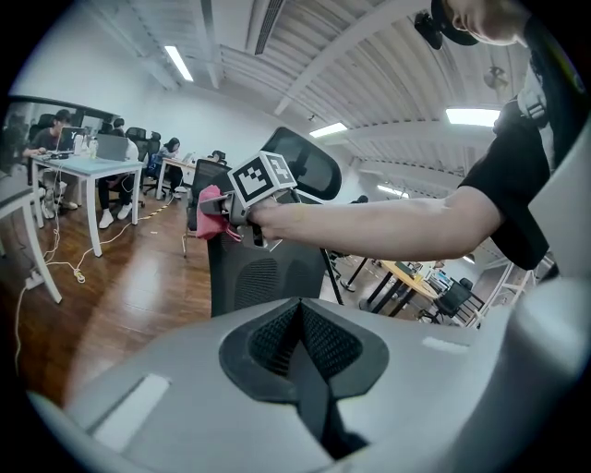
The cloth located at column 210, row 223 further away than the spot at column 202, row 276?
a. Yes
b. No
b
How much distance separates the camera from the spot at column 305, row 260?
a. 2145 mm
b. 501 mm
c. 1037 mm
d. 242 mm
b
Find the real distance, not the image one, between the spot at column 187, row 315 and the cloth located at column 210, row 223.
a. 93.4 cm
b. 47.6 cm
a
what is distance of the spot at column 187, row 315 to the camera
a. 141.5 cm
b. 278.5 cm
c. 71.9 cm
c
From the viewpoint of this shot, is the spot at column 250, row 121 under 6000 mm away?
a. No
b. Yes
b
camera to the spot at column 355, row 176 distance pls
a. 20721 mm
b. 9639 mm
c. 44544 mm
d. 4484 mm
d
